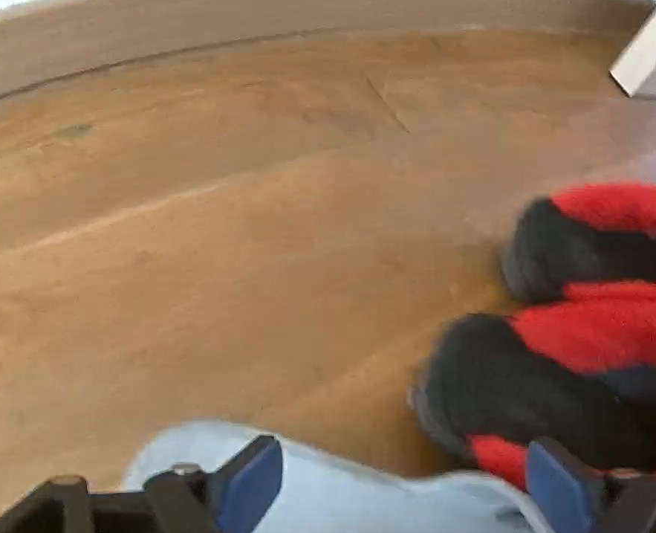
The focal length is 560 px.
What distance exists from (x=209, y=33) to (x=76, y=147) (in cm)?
12.4

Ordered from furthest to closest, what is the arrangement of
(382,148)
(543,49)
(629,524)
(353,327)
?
(543,49), (382,148), (353,327), (629,524)

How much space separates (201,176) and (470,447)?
19.1 cm

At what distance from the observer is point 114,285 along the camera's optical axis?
0.785 ft

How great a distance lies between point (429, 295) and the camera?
0.930 feet

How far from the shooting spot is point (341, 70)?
1.221 feet

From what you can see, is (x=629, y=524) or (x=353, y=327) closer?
(x=629, y=524)

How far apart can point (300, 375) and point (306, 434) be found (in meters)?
0.027

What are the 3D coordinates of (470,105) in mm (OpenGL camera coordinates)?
(104, 122, -393)

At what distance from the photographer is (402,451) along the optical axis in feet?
0.755

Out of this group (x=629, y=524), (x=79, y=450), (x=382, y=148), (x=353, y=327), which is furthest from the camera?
(x=382, y=148)

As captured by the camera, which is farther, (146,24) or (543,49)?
(543,49)

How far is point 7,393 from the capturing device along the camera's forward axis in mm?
198

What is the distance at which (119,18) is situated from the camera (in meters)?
0.296

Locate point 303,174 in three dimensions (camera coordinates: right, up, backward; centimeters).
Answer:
(-1.4, 5.2, -30.7)

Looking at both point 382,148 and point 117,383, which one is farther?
point 382,148

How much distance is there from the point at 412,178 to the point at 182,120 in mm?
142

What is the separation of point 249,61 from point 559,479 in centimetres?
32.4

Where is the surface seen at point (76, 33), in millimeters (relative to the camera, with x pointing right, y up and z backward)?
(-154, 141, -286)

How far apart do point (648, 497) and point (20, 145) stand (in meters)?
0.317

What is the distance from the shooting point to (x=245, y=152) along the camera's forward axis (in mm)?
305

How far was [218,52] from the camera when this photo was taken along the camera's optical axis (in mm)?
350

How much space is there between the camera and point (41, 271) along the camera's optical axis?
23.3 cm
